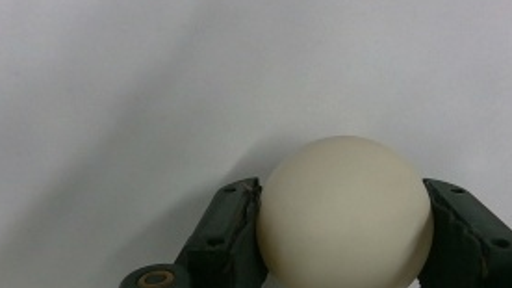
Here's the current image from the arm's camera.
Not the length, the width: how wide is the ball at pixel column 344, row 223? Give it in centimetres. 3.6 cm
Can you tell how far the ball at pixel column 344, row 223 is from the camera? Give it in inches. 3.1 in
